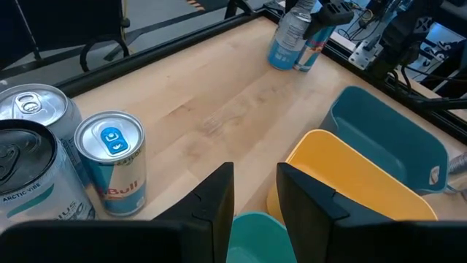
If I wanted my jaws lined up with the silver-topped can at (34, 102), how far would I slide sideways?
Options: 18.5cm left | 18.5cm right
18.5cm left
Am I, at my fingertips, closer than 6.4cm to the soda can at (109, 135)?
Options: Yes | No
No
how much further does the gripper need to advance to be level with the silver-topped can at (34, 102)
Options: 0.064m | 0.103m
0.103m
